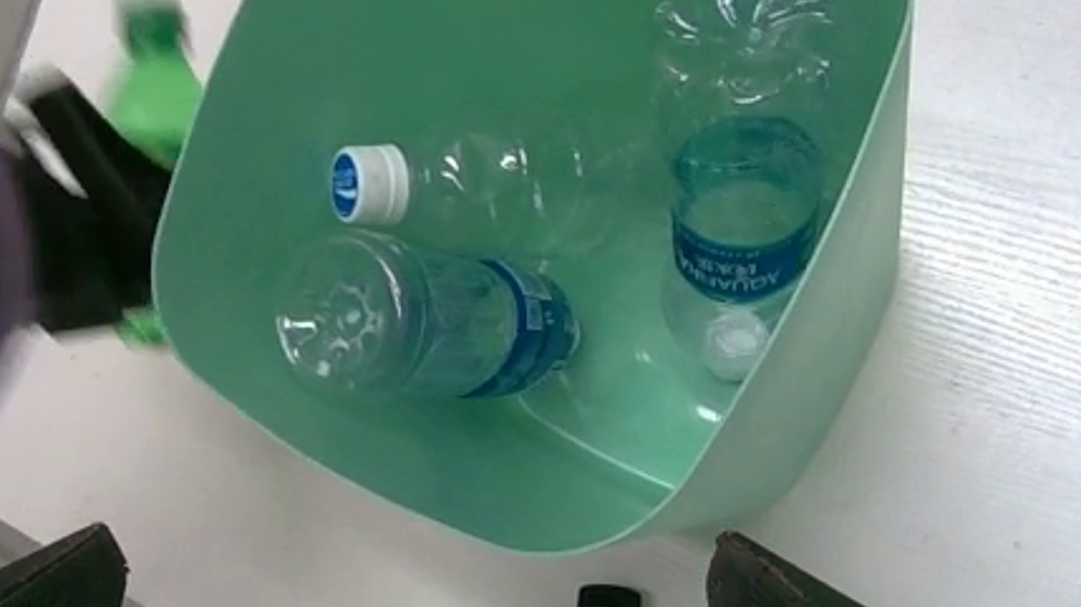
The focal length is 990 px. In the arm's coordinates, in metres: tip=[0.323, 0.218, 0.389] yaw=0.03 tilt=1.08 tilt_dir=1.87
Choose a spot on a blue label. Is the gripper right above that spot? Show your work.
Blue label: pixel (545, 321)
Where the gripper would land: (788, 560)
Gap right in the image: about -0.090 m
Gap up in the image: about 0.108 m
Image right, in the arm's axes = (cos(yaw), sin(yaw)) = (cos(0.03), sin(0.03)) = (1.000, 0.030)
Image up, in the arm's axes = (-sin(yaw), cos(yaw)) = (-0.030, 1.000)
Move = gap right * image right + gap up * image up = -0.090 * (1.000, 0.030) + 0.108 * (-0.030, 1.000) = (-0.093, 0.105) m
Target = tip + move = (0.323, 0.218) + (-0.093, 0.105) = (0.230, 0.323) m
Distance to move = sqrt((-0.093)^2 + 0.105^2) = 0.140 m
Lined up (within 0.02 m)? 0.140 >= 0.02, so no
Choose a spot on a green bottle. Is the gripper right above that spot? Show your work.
Green bottle: pixel (160, 91)
Where the gripper would land: (788, 560)
Gap right in the image: about -0.220 m
Gap up in the image: about 0.196 m
Image right, in the arm's axes = (cos(yaw), sin(yaw)) = (cos(0.03), sin(0.03)) = (1.000, 0.030)
Image up, in the arm's axes = (-sin(yaw), cos(yaw)) = (-0.030, 1.000)
Move = gap right * image right + gap up * image up = -0.220 * (1.000, 0.030) + 0.196 * (-0.030, 1.000) = (-0.226, 0.189) m
Target = tip + move = (0.323, 0.218) + (-0.226, 0.189) = (0.097, 0.407) m
Distance to move = sqrt((-0.226)^2 + 0.189^2) = 0.295 m
Lined up (within 0.02 m)? 0.295 >= 0.02, so no
